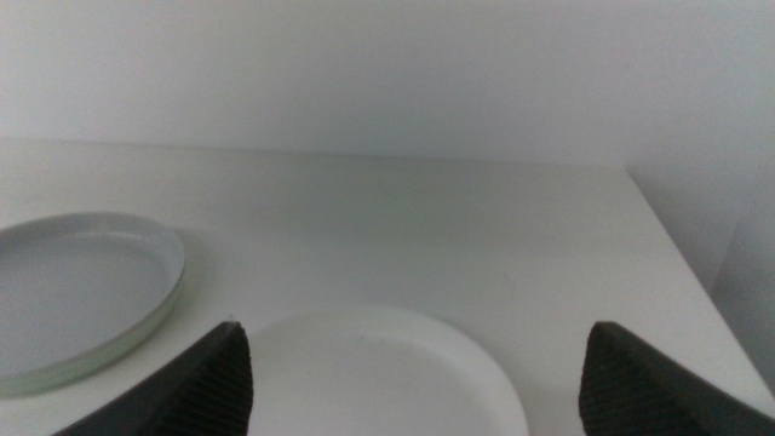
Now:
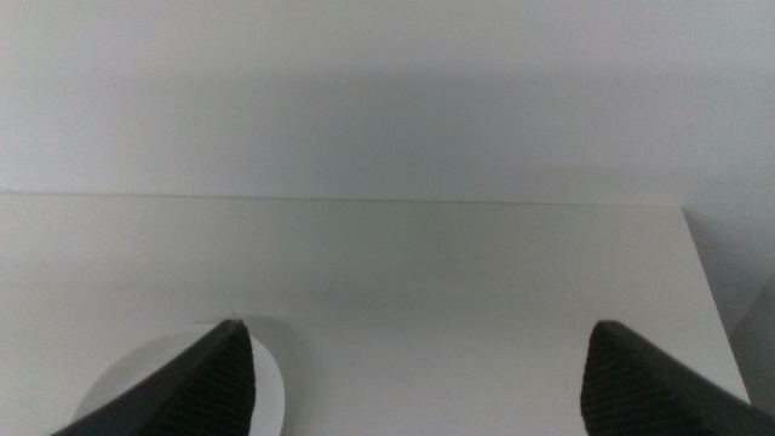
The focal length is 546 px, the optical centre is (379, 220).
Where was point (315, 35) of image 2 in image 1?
out of view
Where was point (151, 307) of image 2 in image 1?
[61, 207]
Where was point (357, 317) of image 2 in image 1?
[291, 223]
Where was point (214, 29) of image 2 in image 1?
out of view
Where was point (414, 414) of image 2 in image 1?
[343, 293]
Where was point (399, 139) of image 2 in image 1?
[352, 69]
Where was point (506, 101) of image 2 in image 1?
[459, 26]
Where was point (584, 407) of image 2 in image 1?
on the gripper
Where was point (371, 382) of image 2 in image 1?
[297, 268]
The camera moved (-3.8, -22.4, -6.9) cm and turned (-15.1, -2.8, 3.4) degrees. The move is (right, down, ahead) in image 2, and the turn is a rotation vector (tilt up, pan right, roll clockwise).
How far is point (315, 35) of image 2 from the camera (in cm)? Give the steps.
In image 1: out of view, so can't triangulate
Depth by eye ≈ 52.9 cm
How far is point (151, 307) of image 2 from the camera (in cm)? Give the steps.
In image 1: (61, 207)
Lens distortion: small
Corrected for the turn = (61, 207) rotated by (15.1, 2.8, -3.4) degrees = (80, 80)
Shift in y = 80 - 307 = -227 px
Pixels from centre = 80 - 220 = -140 px
Depth = (focal length · move down - pixels from centre · move ahead) / shift = (546 · (-22.4) - (-140) · (-6.9)) / (-227) = (-12230.4 - 966) / (-227) = -13196.4 / (-227) = 58.1 cm
